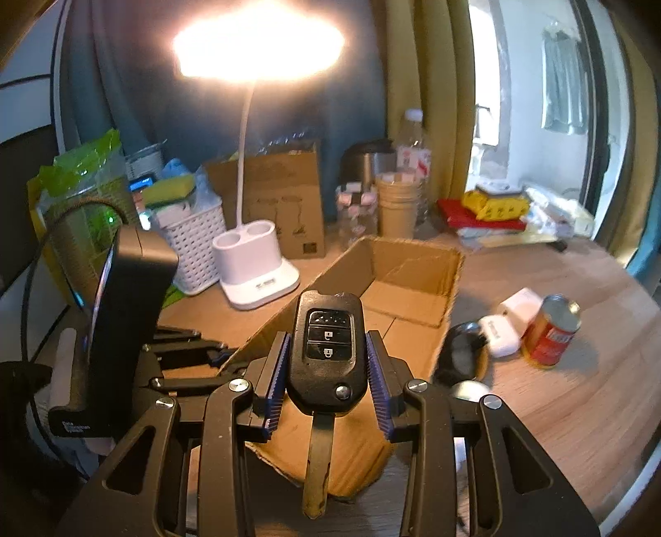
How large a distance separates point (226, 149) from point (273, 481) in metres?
0.473

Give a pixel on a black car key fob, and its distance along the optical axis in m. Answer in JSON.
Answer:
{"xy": [328, 351], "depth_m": 0.107}

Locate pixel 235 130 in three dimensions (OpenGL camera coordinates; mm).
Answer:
(-159, 243, -375)

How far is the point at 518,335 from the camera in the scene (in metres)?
0.220

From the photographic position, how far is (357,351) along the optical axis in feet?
0.353

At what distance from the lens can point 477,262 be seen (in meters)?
0.357

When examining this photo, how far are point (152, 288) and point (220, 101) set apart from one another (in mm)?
420

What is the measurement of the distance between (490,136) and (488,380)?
230.8 centimetres

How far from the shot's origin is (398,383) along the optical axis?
79 mm

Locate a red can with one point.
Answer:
[552,337]

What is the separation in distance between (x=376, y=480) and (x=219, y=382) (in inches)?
4.21

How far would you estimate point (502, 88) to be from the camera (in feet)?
4.348

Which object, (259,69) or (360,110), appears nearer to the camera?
(259,69)

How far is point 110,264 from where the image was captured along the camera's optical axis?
71 mm

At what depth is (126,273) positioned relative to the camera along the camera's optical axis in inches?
2.94

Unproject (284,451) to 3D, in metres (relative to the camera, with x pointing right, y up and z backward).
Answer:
(-0.033, -0.142, -0.162)

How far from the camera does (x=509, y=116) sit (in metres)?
1.459

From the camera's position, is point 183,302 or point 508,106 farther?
point 508,106

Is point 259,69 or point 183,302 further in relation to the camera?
point 183,302
